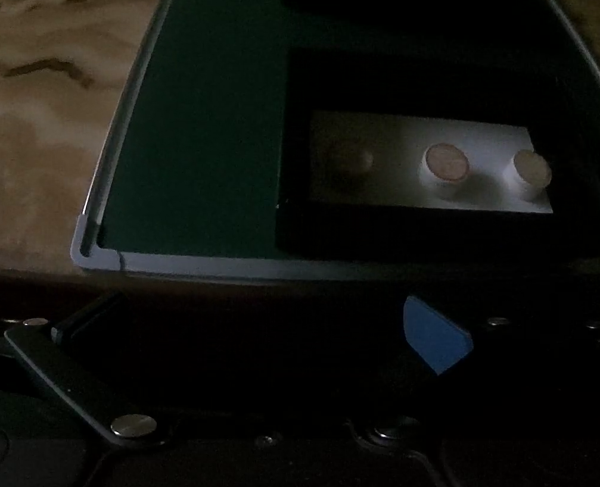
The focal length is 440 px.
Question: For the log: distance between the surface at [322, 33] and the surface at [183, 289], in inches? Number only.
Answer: 12.2

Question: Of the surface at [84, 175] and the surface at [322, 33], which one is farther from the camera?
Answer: surface at [322, 33]

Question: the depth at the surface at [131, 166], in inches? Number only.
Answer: 13.7

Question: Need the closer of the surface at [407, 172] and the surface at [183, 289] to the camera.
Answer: surface at [183, 289]

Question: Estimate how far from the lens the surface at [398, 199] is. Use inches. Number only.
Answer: 13.7

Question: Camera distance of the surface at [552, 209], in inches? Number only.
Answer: 13.8

